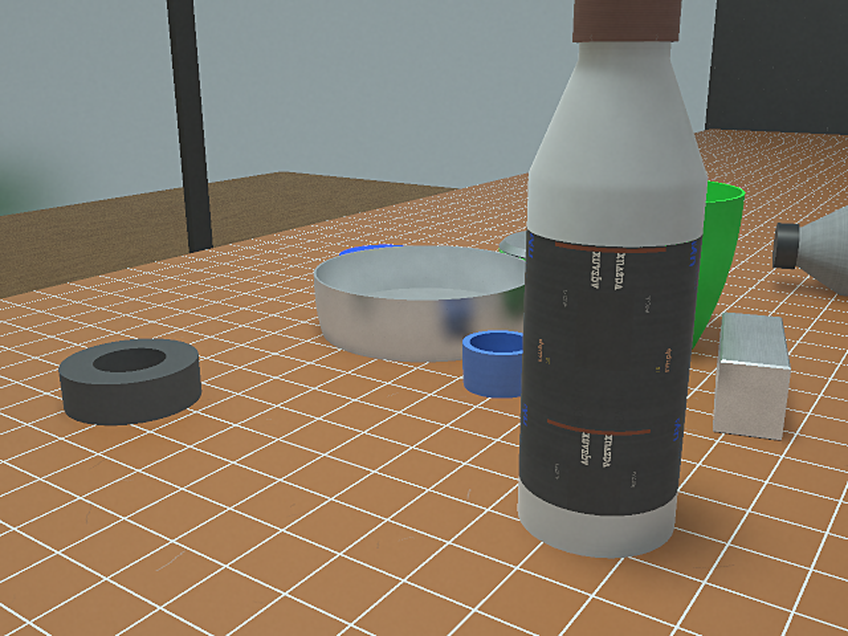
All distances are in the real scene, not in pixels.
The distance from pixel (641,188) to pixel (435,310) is 0.202m.
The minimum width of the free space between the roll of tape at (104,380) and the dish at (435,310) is 0.078m.
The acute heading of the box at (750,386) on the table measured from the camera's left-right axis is 71°.
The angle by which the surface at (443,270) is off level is 86°.
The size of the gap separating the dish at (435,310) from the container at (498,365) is 0.017m.
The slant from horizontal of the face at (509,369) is 89°.
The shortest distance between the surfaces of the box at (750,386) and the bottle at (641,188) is 0.063m.
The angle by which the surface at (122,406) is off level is 90°.
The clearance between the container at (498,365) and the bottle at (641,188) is 0.078m.
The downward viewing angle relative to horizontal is 17°.
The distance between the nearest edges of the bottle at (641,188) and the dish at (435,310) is 0.129m.
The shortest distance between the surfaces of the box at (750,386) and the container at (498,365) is 0.080m.
